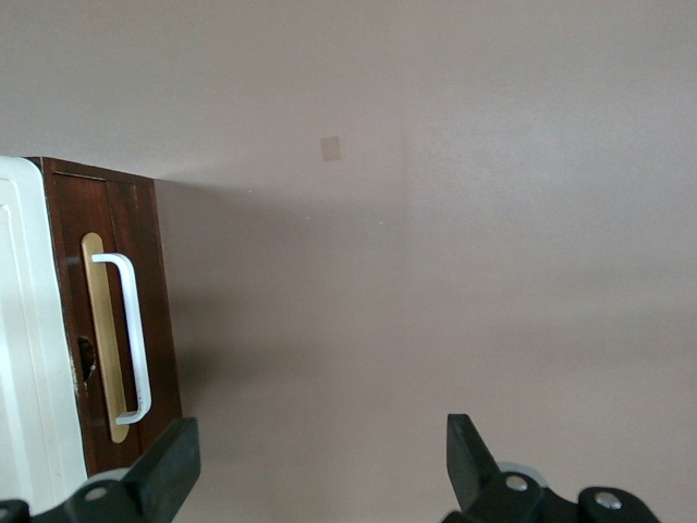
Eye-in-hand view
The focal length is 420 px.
Tell me how far into the scene the spot at pixel [581, 110] sits, measured from the camera. I need it in metres. Round it. Just the number. Answer: 0.54
In terms of depth, which comes first from the camera: the spot at pixel [74, 280] or the spot at pixel [412, 16]? Answer: spot at pixel [74, 280]
Less than 0.43 m between the lens and the spot at pixel [203, 161]? Answer: no
